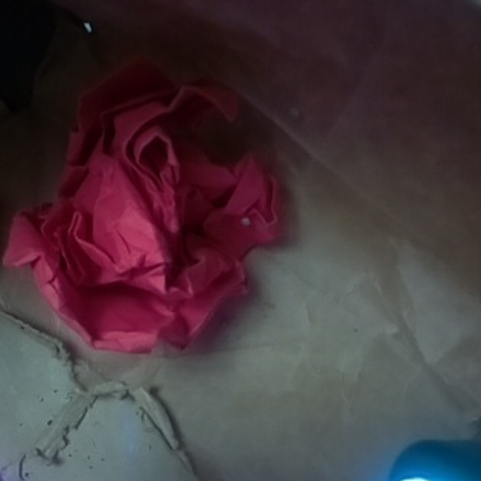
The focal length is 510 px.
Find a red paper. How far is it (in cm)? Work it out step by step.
Position in the image: (151, 227)
Edge pixels: (85, 338), (222, 90)
Apparent span = √((222 − 85)² + (338 − 90)²) = 283 px
Actual span ≈ 5.7 cm
Depth = focal length × actual span ÷ apparent span = 510 × 5.7 ÷ 283 = 10.3 cm
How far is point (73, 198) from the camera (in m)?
0.12
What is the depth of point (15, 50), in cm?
13.6
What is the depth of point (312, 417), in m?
0.13
